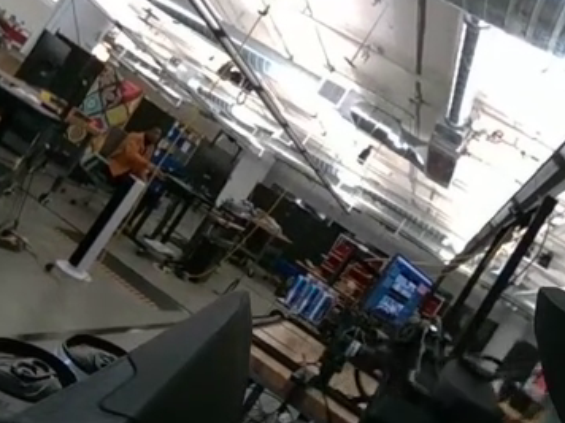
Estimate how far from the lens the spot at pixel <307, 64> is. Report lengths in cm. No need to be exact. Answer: 584
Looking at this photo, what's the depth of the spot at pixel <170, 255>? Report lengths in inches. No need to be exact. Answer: 233
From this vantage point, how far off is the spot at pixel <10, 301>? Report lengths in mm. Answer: 3263
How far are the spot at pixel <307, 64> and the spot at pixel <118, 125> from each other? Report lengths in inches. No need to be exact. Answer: 84
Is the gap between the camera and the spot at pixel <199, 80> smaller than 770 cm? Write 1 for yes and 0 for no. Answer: 1
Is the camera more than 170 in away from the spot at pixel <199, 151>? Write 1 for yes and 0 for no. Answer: 1
